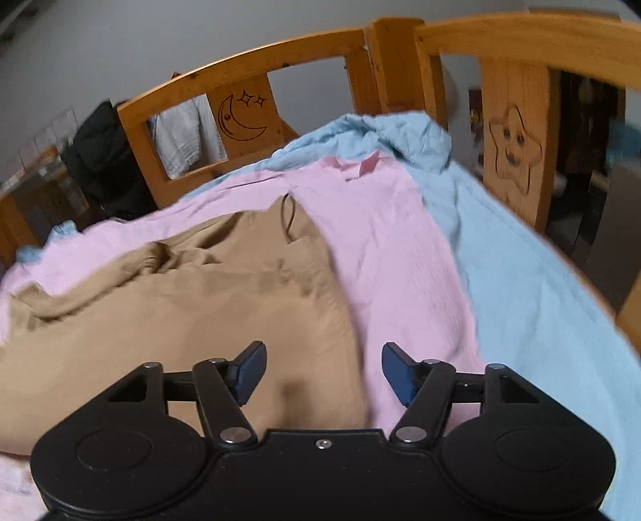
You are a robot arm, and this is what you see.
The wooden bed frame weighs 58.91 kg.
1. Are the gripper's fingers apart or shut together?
The gripper is open, with its fingers apart.
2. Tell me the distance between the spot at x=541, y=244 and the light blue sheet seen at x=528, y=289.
7.4cm
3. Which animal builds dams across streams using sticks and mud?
Beavers build dams across streams.
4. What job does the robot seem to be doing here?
Handling laundry or clothes
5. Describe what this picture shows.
A black two-fingered gripper is held over fabric items spread on a bed with a wooden frame that has carved decorations.
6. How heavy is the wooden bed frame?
58.91 kg
